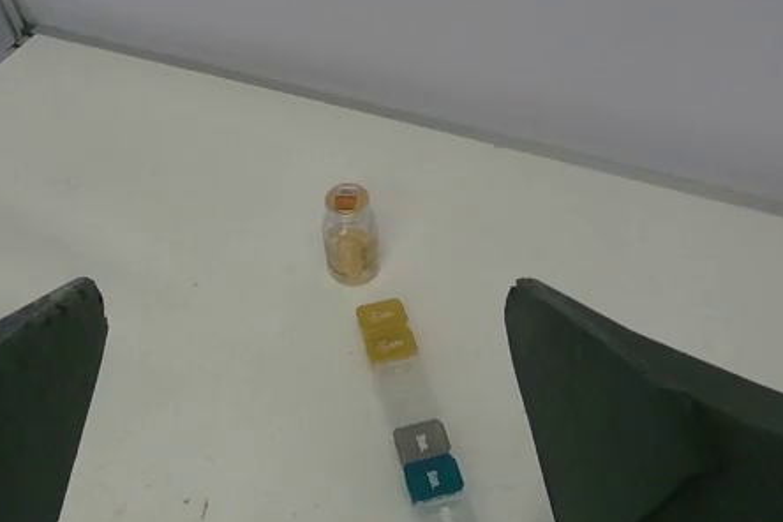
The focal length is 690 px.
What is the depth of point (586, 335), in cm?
10.7
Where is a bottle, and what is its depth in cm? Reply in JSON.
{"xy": [348, 223], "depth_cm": 59.0}
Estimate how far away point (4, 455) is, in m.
0.10
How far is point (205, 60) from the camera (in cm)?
92.1
